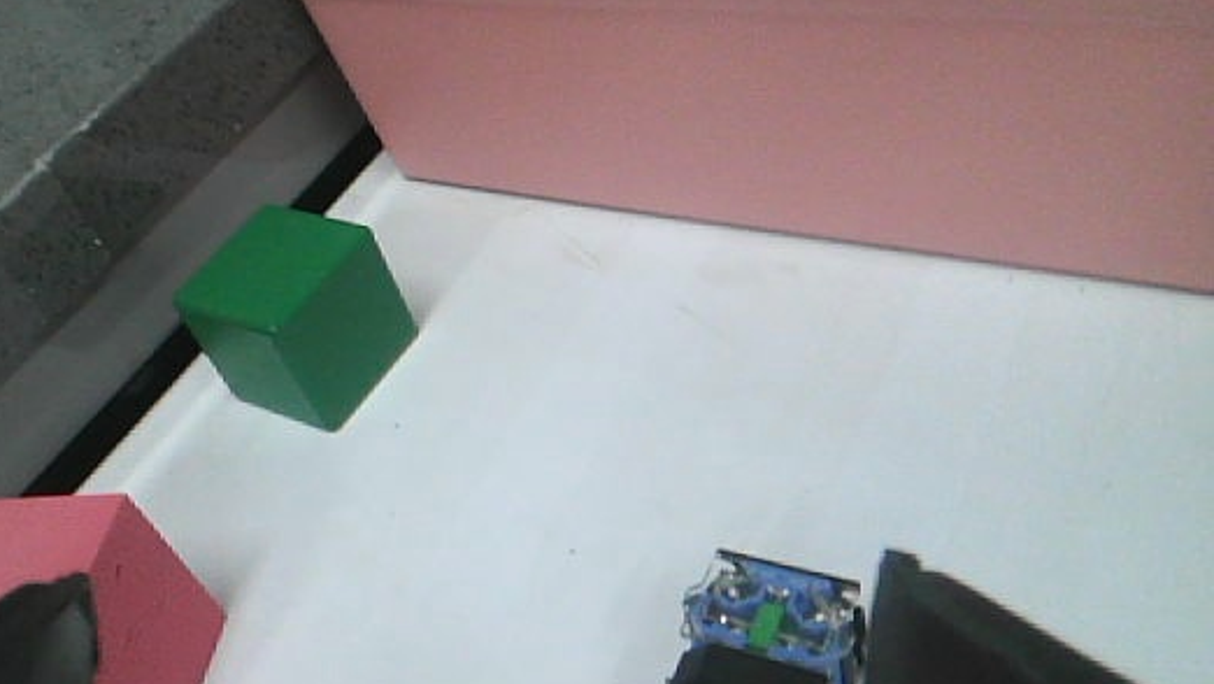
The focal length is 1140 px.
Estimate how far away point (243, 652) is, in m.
0.319
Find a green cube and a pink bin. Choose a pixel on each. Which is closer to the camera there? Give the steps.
Green cube: at (296, 310), depth ≈ 34.0 cm
Pink bin: at (947, 66), depth ≈ 28.0 cm
Comparison: 28.0 < 34.0
Closer: pink bin
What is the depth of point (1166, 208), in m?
0.283
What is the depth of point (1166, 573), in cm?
25.6
